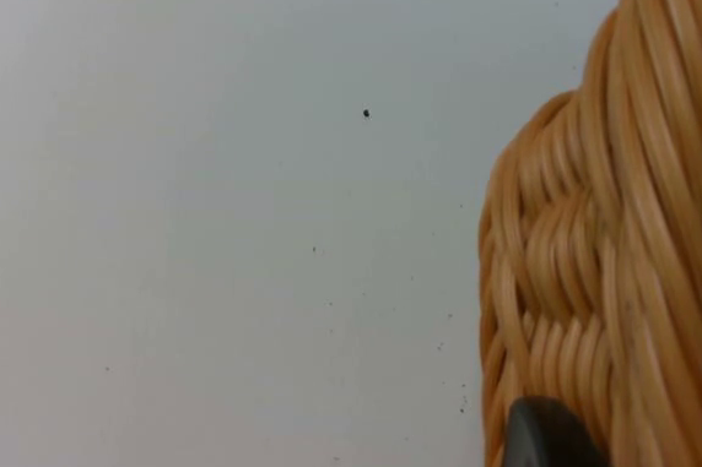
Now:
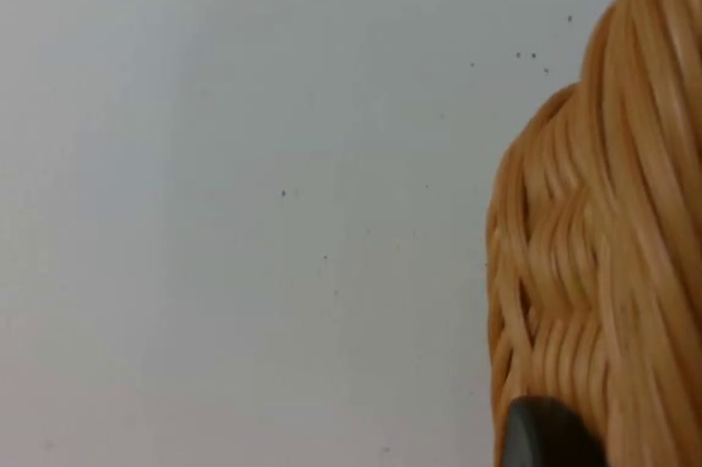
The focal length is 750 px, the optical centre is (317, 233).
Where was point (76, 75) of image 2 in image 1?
[200, 132]
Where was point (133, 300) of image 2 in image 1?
[189, 292]
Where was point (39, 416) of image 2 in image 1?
[102, 350]
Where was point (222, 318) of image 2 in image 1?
[244, 326]
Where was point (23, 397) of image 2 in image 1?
[96, 333]
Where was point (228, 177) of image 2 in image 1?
[276, 231]
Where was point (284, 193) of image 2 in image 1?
[309, 255]
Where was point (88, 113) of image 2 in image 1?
[199, 158]
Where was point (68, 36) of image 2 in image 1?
[202, 106]
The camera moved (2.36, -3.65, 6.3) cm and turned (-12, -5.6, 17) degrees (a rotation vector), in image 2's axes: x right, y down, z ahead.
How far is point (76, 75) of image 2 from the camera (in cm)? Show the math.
Match in image 1: (200, 132)
Lens distortion: small
Without the rotation = (200, 132) rotated by (12, 5.6, -17) degrees = (221, 0)
Shift in x = 221 - 76 = 145 px
Pixels from centre = 221 - 317 = -96 px
Depth = (focal length × move right - pixels from centre × move ahead) / shift = (750 × 2.36 - (-96) × 6.3) / 145 = (1770 - (-604.8)) / 145 = 2374.8 / 145 = 16.4 cm
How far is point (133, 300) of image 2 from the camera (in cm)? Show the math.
Match in image 1: (189, 292)
Lens distortion: small
Without the rotation = (189, 292) rotated by (12, 5.6, -17) degrees = (262, 161)
Shift in y = 161 - 300 = -139 px
Pixels from centre = 161 - 233 = -72 px
Depth = (focal length × move down - pixels from centre × move ahead) / shift = (750 × (-3.65) - (-72) × 6.3) / (-139) = (-2737.5 - (-453.6)) / (-139) = -2283.9 / (-139) = 16.4 cm
